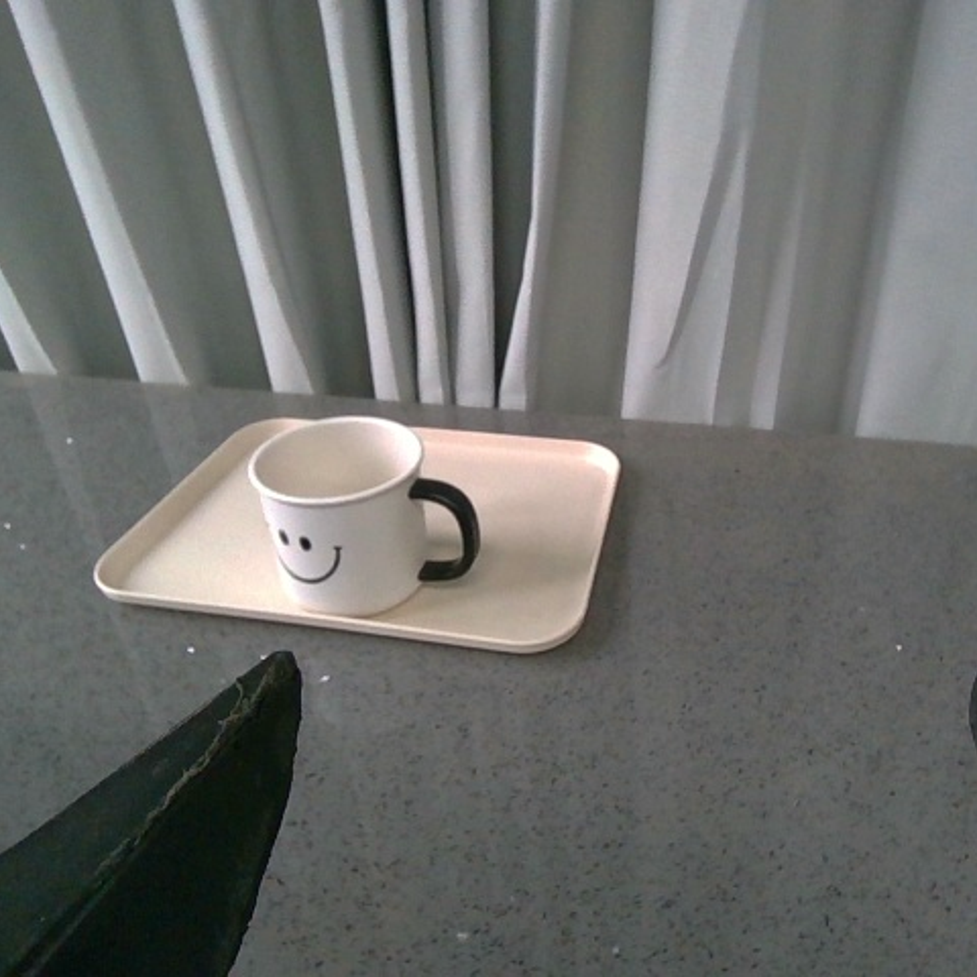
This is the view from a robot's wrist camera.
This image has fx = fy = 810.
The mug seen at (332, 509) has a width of 10 cm.
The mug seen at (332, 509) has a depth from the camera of 42 cm.
